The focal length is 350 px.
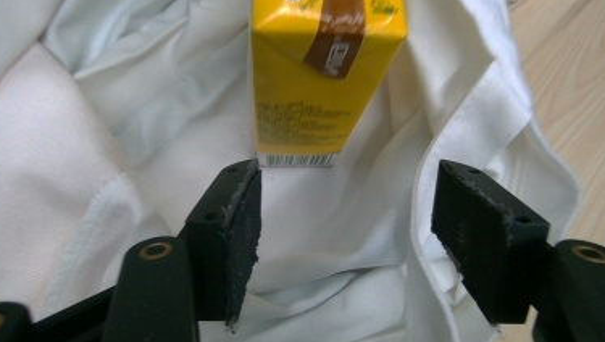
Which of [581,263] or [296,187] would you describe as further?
[296,187]

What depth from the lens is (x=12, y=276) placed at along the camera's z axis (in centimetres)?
13.4

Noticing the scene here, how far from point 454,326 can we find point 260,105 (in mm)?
106

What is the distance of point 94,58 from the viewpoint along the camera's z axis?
17.6 cm

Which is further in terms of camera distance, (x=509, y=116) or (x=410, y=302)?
(x=410, y=302)

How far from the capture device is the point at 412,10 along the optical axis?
0.142 m

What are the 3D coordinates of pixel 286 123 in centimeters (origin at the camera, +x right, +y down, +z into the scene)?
(-0.6, -1.8, 13.5)

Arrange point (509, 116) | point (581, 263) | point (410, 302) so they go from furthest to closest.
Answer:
point (410, 302)
point (509, 116)
point (581, 263)

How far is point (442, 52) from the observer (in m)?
0.142

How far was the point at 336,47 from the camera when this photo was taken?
0.092m

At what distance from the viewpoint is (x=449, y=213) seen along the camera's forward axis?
92 mm

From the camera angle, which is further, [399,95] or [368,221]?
[399,95]

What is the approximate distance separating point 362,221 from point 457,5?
0.307 feet

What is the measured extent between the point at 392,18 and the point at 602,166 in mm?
206

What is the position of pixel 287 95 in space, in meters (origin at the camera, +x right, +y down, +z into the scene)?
(-0.005, -0.025, 0.115)

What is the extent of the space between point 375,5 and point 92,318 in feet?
0.306

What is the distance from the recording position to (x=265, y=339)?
144 mm

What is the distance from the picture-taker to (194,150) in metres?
0.183

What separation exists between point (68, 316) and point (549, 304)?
0.291ft

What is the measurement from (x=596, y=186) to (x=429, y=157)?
0.489 ft

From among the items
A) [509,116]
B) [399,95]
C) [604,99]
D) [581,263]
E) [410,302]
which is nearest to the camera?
[581,263]

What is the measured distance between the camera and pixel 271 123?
0.135 m

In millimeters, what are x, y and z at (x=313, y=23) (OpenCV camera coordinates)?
(3, -37, 86)
